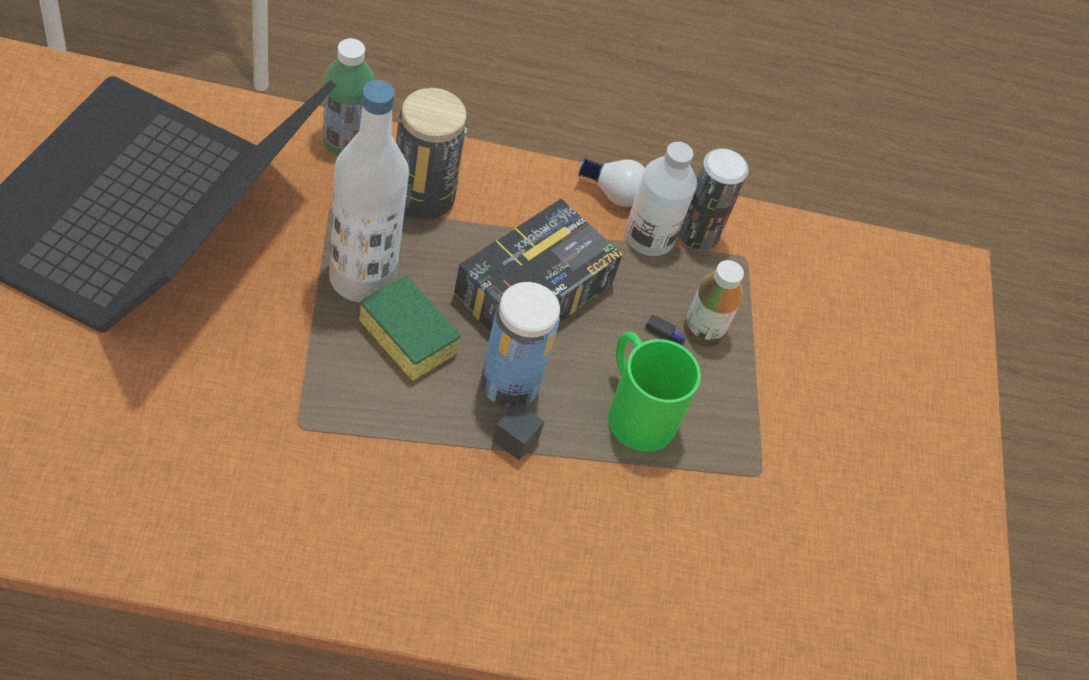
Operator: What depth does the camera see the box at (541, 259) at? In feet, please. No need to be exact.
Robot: 5 feet.
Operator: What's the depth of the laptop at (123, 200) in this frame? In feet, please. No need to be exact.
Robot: 5 feet.
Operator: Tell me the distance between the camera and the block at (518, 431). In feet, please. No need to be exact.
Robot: 5 feet.
